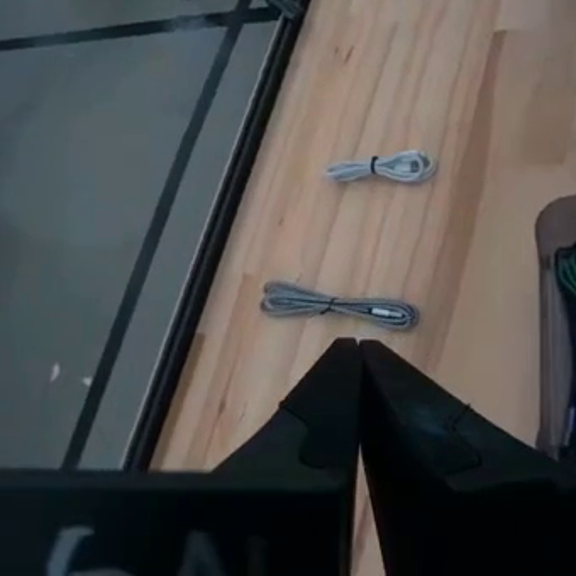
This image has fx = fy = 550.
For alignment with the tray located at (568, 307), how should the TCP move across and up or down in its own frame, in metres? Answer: The gripper should go 0.180 metres to the right and 0.108 metres down.
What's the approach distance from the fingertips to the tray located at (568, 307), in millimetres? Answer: 285 millimetres forward.
